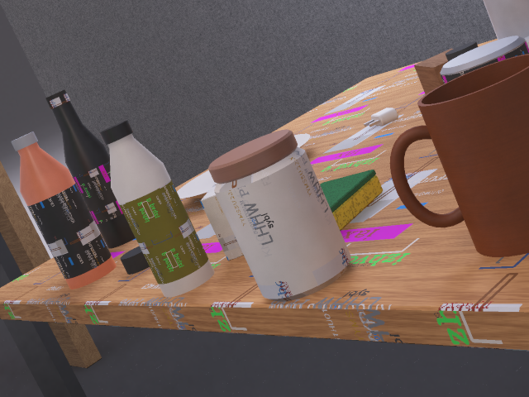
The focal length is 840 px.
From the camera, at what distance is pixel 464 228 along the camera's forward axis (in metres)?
0.652

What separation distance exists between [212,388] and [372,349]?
52.0cm

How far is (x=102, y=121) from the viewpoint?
5.387m

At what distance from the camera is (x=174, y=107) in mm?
4829

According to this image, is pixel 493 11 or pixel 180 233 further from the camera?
pixel 493 11

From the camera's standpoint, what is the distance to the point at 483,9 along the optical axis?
10.709 feet

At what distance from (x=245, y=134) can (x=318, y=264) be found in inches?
153.19

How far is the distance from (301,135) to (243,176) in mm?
663

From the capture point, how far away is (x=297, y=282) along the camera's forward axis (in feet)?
2.137

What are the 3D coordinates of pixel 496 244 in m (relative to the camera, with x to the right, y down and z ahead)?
(0.156, 0.031, 0.565)

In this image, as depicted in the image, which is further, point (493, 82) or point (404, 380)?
point (404, 380)

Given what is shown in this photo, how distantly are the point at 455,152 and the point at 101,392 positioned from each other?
249.7cm

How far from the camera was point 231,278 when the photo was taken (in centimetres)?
79.8

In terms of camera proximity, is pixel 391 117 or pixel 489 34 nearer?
pixel 391 117

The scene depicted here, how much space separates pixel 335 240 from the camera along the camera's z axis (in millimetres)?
663

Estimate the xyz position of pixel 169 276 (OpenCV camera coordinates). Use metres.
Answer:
(-0.093, 0.076, 0.816)

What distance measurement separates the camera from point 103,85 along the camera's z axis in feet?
17.078

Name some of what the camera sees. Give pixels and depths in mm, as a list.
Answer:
- jar [280,217]: 640 mm
